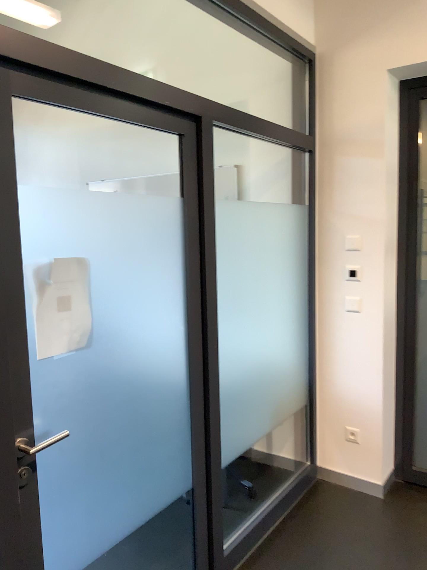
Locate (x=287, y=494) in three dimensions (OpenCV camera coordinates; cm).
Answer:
(42, 122, 270)

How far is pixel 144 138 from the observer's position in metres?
3.62

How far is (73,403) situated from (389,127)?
2241 millimetres

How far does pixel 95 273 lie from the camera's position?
1.55 metres

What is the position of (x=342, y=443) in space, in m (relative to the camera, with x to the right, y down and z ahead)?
(0.80, 1.01, 2.93)

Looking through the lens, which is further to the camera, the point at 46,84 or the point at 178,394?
the point at 178,394

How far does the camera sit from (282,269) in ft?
9.38

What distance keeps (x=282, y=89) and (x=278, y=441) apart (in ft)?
7.43

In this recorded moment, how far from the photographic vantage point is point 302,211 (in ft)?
9.70

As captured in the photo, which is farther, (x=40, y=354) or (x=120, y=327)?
(x=120, y=327)

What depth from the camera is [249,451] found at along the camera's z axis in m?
3.09

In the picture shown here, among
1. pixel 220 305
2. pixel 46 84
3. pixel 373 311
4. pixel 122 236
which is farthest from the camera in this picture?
pixel 373 311

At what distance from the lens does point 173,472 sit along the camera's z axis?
1.92m

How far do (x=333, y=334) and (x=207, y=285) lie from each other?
4.07 ft

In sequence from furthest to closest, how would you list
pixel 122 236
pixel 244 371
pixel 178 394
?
pixel 244 371, pixel 178 394, pixel 122 236

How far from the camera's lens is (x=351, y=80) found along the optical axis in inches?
106

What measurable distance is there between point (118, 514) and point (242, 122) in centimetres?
166

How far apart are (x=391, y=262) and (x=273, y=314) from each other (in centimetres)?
79

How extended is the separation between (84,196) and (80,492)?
3.10 ft

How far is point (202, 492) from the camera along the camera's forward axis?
6.55 ft

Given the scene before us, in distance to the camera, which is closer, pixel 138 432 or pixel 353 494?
pixel 138 432

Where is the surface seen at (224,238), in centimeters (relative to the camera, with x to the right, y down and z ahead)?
(5, -18, 212)

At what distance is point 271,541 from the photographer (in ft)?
8.02
